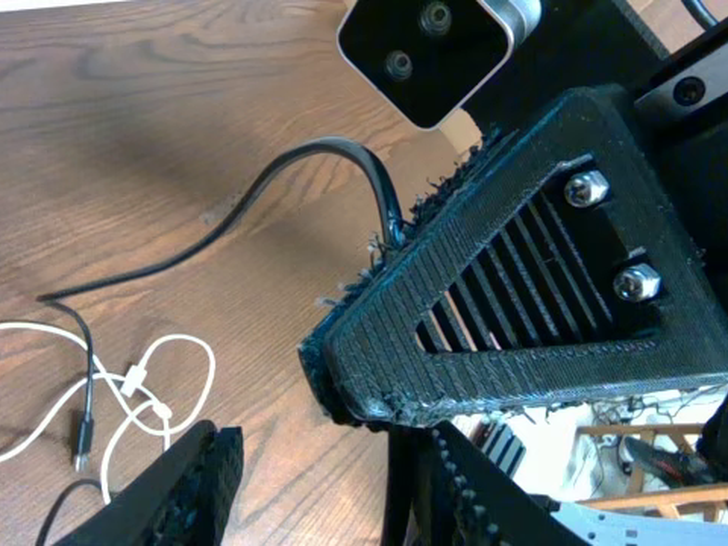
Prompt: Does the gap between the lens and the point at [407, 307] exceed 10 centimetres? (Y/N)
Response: N.

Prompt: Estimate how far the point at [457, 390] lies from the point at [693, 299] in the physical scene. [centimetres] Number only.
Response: 5.1

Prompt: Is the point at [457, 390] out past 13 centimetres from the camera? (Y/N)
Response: N.

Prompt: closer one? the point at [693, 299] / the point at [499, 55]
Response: point at [693, 299]

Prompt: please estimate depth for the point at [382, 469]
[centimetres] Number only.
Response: 56.3

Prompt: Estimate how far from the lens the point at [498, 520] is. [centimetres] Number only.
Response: 6.3

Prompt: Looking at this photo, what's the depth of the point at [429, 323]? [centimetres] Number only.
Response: 8.7

